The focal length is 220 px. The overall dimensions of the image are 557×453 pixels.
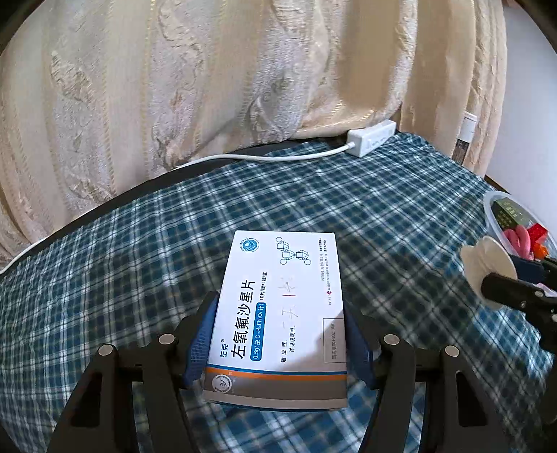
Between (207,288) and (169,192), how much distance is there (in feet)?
0.611

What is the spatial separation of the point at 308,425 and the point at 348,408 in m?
0.029

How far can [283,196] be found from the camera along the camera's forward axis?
27.4cm

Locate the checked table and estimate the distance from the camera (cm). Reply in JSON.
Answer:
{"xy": [367, 209], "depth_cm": 25.1}

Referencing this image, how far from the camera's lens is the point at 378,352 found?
0.066m

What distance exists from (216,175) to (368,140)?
0.264m

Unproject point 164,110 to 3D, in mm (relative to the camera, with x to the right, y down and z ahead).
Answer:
(-164, -170, 260)

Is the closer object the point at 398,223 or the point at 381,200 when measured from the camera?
the point at 398,223

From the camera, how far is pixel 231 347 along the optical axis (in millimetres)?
87

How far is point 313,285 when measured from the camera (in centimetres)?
11.0

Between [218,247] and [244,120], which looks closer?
[218,247]

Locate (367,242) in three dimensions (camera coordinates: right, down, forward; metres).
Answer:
(0.091, 0.016, 0.213)

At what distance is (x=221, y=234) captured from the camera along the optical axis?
0.228 meters

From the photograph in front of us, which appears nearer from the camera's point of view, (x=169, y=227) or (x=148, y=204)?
(x=169, y=227)

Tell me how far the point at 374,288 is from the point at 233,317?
5.07 inches

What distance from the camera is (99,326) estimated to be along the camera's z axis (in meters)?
0.144

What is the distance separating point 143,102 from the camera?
0.776ft

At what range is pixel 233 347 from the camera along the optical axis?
86mm
